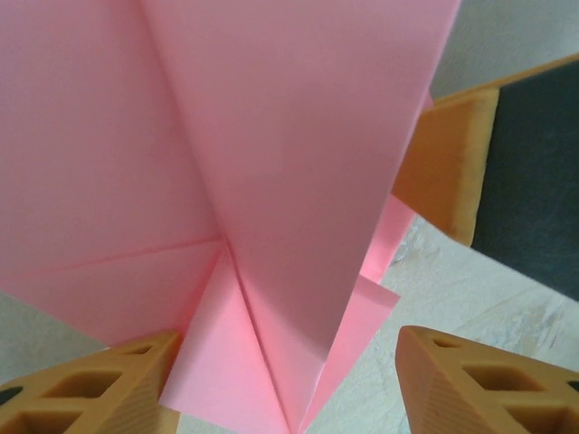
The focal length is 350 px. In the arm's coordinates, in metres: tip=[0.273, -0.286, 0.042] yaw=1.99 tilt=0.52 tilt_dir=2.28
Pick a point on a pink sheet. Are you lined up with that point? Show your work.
Pink sheet: at (175, 130)
Spot straight below the gripper: (250, 298)
Offset right in the picture ≈ -0.020 m
Offset up in the picture ≈ 0.054 m
Picture right, in the arm's axes = (cos(yaw), sin(yaw)) = (cos(1.99), sin(1.99)) = (-0.407, 0.913)
Picture up, in the arm's axes = (-sin(yaw), cos(yaw)) = (-0.913, -0.407)
Move = offset right · picture right + offset up · picture up = -0.020 · (-0.407, 0.913) + 0.054 · (-0.913, -0.407) = (-0.041, -0.040) m
Goal = tip + move = (0.273, -0.286) + (-0.041, -0.040) = (0.232, -0.326) m
Distance to move = √((-0.041)² + (-0.040)²) = 0.057 m
Lined up (within 0.02 m)? 0.057 ≥ 0.02, so no
